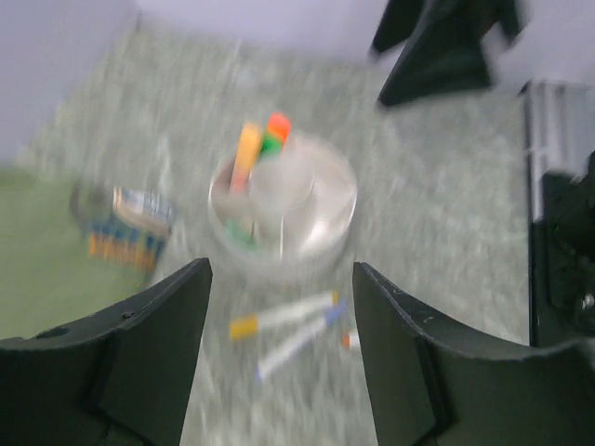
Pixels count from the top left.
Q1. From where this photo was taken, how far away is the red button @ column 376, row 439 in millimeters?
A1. This photo doesn't show any red button.

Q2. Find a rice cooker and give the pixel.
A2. I don't see the rice cooker anywhere in the frame.

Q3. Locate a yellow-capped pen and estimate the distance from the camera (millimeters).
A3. column 279, row 318, 401 mm

